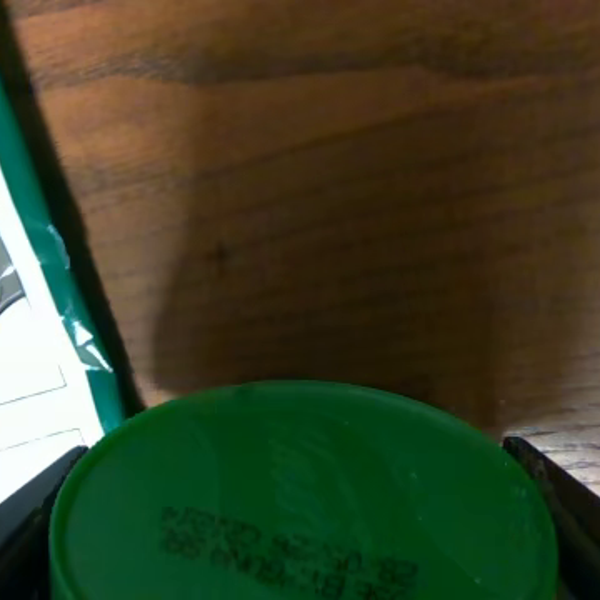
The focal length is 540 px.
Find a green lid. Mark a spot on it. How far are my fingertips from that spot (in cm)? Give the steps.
Where the fingertips would meet: pixel (288, 496), depth ~ 9.5 cm
Green lid: pixel (292, 490), depth ~ 7.0 cm
Forward = object depth - fingertip depth = 7.0 - 9.5 = -2.5 cm
Right of the fingertips ~ 0.1 cm
Down from the fingertips ~ -1.0 cm
Total distance = sqrt(forward**2 + right**2 + down**2) = sqrt((-2.5)**2 + 0.1**2 + (-1.0)**2) = 2.7 cm
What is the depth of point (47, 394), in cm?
11.3
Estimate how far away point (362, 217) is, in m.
0.099
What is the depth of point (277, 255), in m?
0.104
